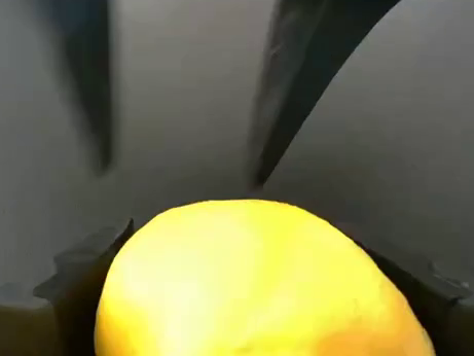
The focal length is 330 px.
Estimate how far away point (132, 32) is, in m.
0.20
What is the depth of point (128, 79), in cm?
17.1
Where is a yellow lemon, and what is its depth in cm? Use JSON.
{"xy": [240, 279], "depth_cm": 5.8}
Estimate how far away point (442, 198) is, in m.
0.12
